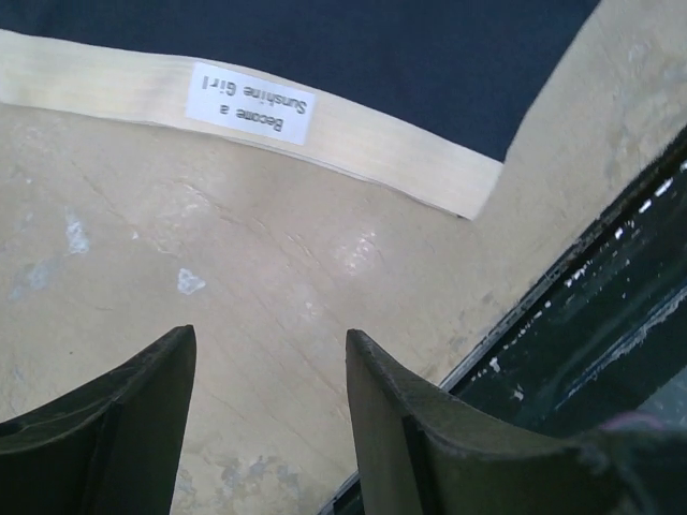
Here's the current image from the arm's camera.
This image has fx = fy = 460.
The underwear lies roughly 16.0 centimetres from the fingertips.
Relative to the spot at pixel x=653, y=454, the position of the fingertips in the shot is higher.
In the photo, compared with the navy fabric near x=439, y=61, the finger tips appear lower.
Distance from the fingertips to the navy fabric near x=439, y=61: 17.9 centimetres.
